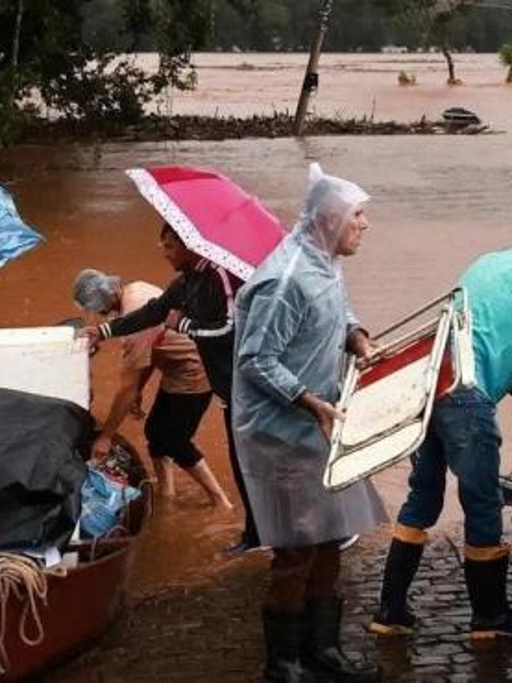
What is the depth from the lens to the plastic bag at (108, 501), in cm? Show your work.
Edges: (114, 476), (81, 540)
Actual span across the line of sight ~ 31.5 cm
Span in pixels = sqrt((114 - 81)**2 + (540 - 476)**2) = 72 px
Focal length ~ 1640 px
Distance = focal length * actual span / span in pixels = 1640 * 31.5 / 72 = 717.5 cm
